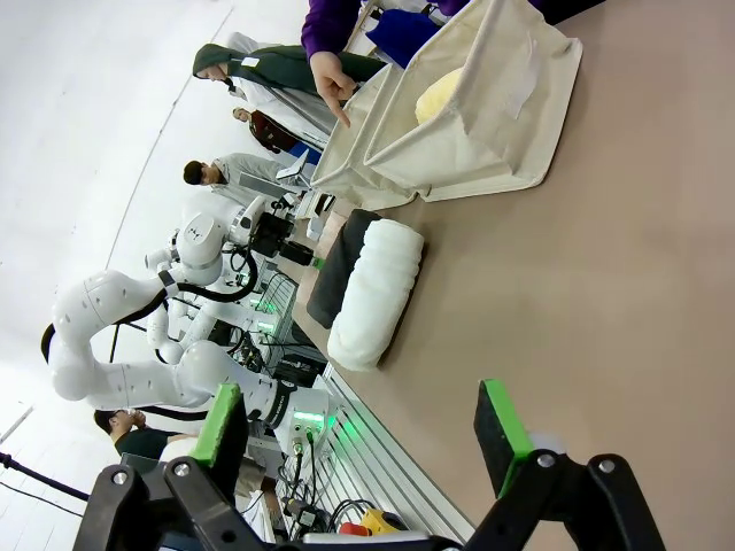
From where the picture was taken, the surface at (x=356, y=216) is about 73.2 cm away.
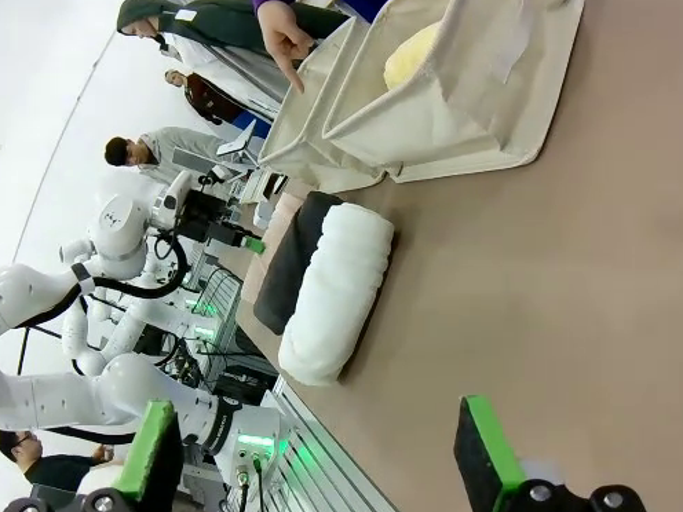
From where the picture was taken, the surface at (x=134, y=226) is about 83.0 cm away.
